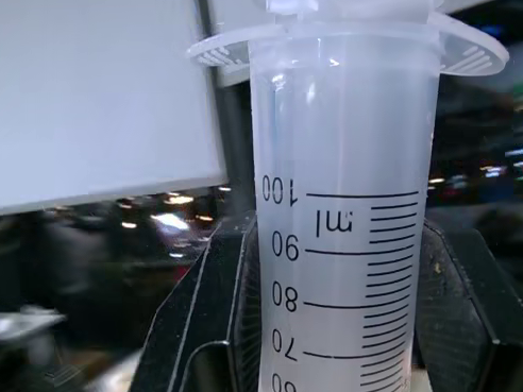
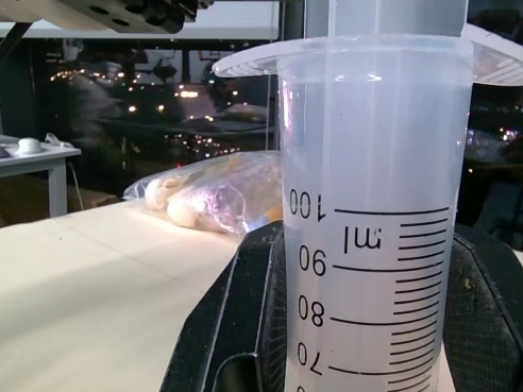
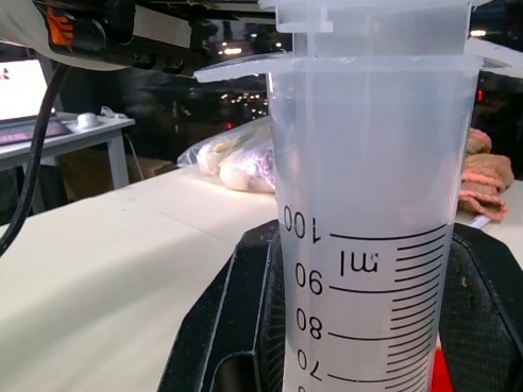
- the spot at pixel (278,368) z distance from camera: 2.8 inches.
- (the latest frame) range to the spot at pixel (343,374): 3.0 inches.
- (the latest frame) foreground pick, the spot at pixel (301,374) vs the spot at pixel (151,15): The spot at pixel (301,374).
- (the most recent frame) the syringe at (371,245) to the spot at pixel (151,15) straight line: 3.4 inches.
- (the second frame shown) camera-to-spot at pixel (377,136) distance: 2.7 inches.
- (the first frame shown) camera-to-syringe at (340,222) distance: 2.8 inches.
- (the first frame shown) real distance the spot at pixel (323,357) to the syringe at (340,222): 1.0 inches.
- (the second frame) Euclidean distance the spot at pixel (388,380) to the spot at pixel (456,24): 2.6 inches.
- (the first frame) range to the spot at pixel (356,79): 2.7 inches.
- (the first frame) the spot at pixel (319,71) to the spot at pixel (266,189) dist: 0.9 inches.
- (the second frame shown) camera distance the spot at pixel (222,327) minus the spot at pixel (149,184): -24.6 inches.
